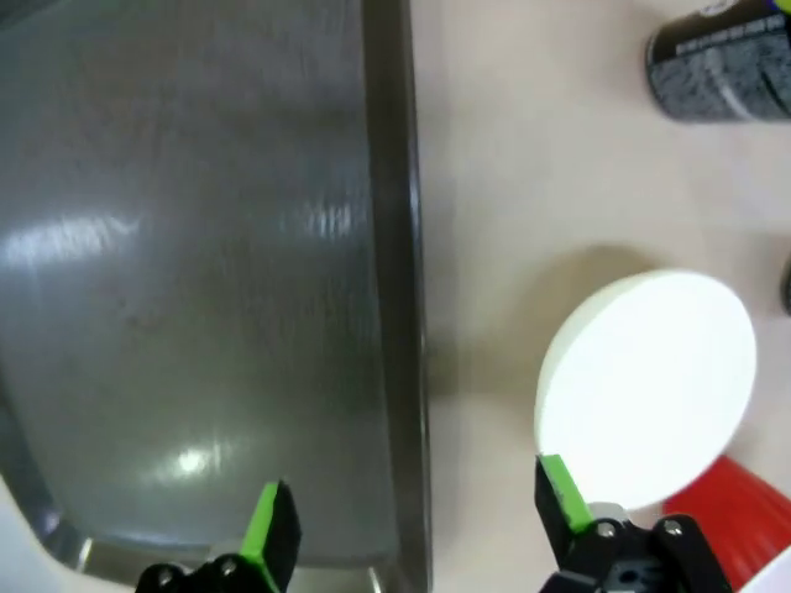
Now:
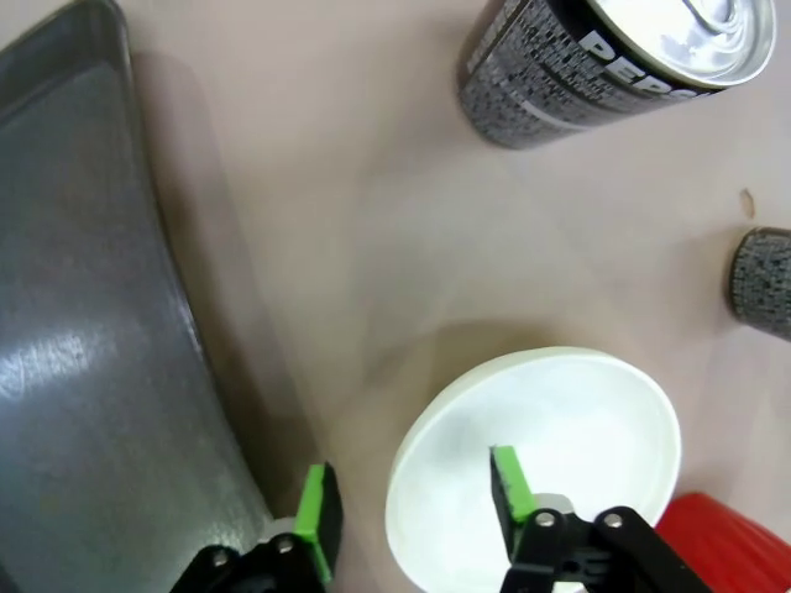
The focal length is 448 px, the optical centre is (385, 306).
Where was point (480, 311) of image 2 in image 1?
[618, 241]
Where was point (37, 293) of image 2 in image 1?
[216, 112]
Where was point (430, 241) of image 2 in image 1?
[600, 172]
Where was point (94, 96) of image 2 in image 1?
out of view
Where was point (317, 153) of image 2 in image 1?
[536, 72]
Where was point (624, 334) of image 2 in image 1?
hidden
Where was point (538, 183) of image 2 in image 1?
[678, 156]
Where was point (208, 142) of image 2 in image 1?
[450, 29]
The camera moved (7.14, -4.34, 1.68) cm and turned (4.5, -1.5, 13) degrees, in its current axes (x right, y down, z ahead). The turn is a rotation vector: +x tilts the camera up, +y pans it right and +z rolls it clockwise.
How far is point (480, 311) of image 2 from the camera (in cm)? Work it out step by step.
Same point in image 1: (618, 241)
Lens distortion: too large to triangulate
Depth ≈ 18.0 cm
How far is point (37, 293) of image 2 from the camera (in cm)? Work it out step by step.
Same point in image 1: (216, 112)
Lens distortion: too large to triangulate
Depth ≈ 15.3 cm
